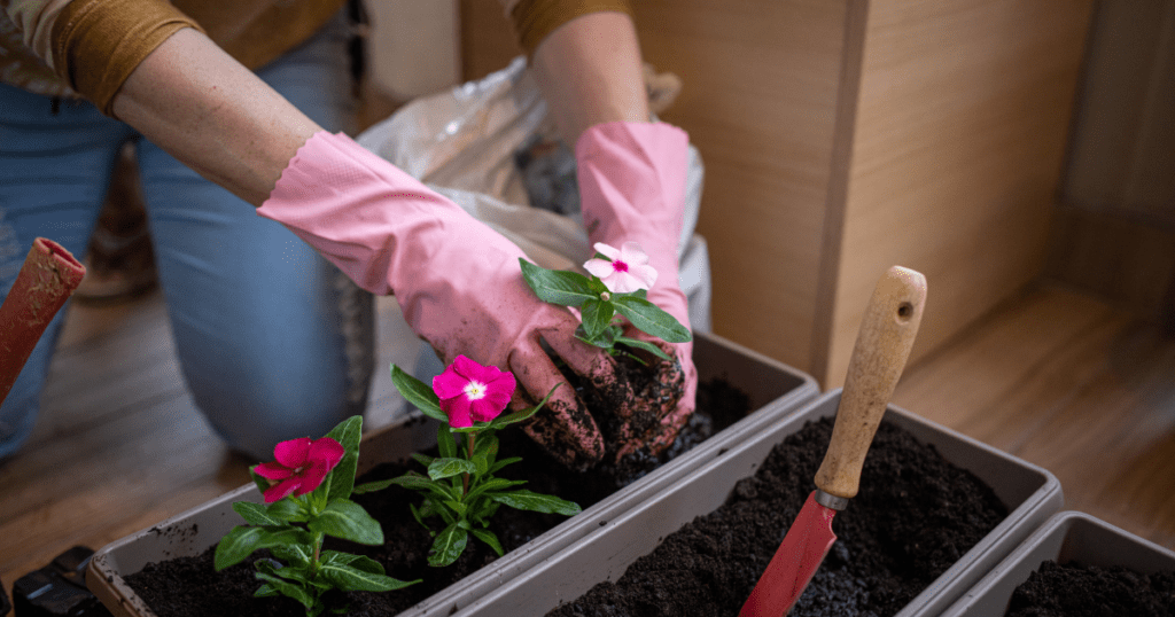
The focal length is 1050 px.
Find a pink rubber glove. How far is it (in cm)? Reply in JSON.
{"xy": [444, 280], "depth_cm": 63.5}
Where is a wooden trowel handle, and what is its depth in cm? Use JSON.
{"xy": [872, 376], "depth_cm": 48.8}
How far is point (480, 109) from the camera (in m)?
0.926
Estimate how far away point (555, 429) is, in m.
0.609
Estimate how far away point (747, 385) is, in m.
0.739
